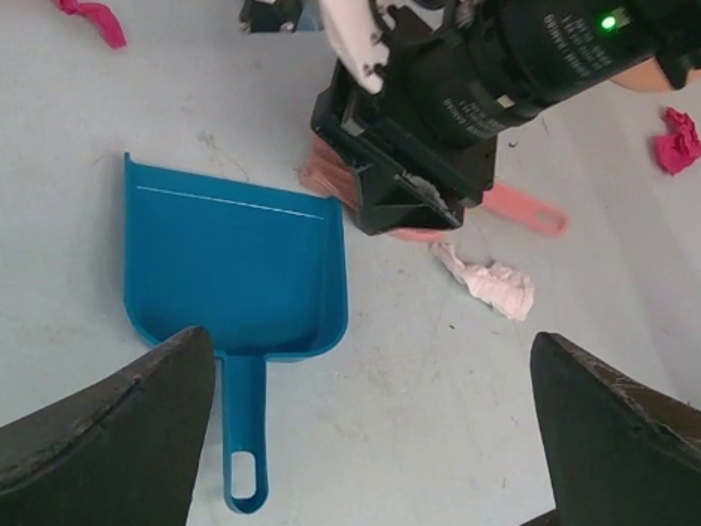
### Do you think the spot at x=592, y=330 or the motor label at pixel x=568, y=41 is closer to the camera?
motor label at pixel x=568, y=41

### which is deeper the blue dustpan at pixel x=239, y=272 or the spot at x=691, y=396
spot at x=691, y=396

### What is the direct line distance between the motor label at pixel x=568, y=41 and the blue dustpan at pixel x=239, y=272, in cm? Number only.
20.5

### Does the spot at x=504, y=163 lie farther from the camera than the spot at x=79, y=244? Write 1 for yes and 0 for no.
1

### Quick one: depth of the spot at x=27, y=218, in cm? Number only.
32.2

